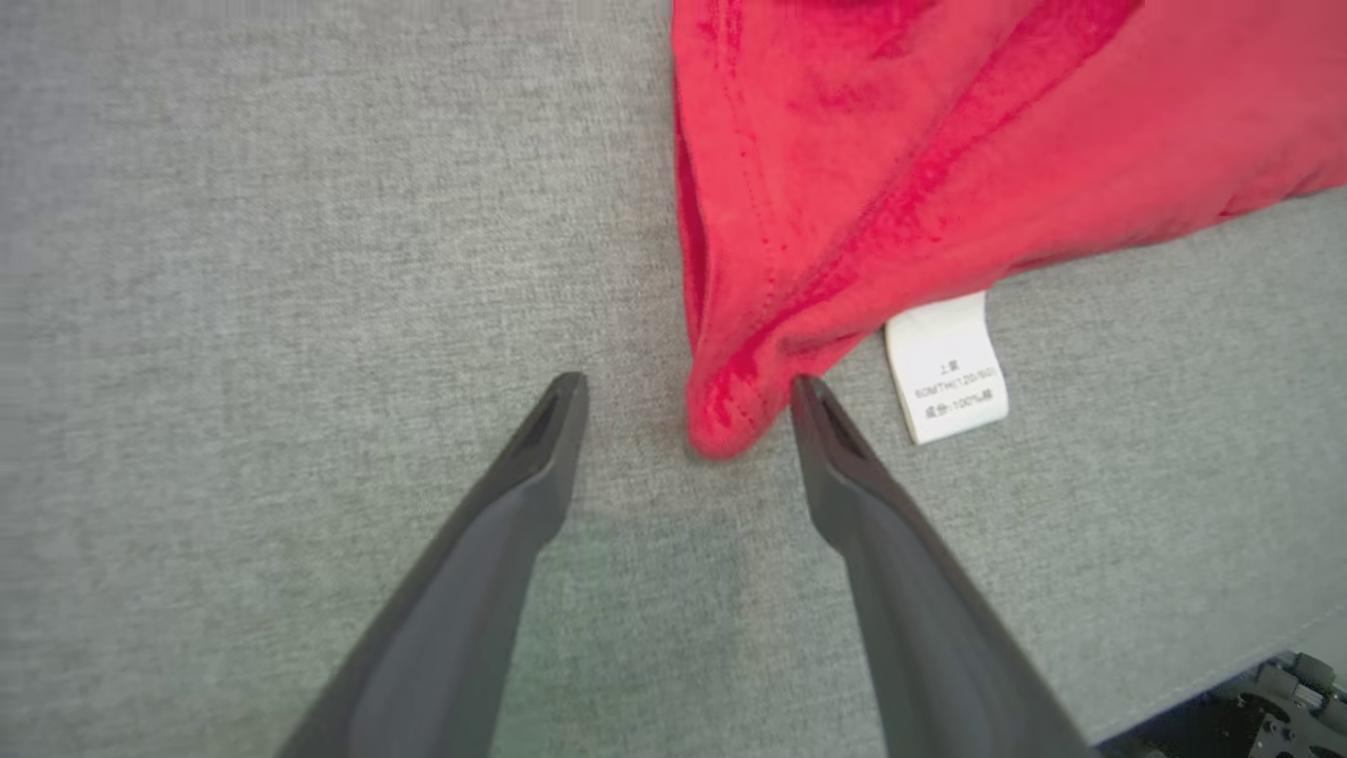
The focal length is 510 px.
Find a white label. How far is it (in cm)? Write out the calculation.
Pixel: (942, 356)
Endpoints: (931, 303), (960, 430)
Size in the image = √((960 − 931)² + (430 − 303)²) = 130 px
Actual size ≈ 3.0 cm
Depth = focal length × actual size / size in the image = 510 × 3.0 / 130 = 11.8 cm
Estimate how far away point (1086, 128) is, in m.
0.136
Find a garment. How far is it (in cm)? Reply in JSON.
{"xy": [938, 143], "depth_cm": 13.1}
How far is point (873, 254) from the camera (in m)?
0.121
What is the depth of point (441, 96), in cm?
11.4
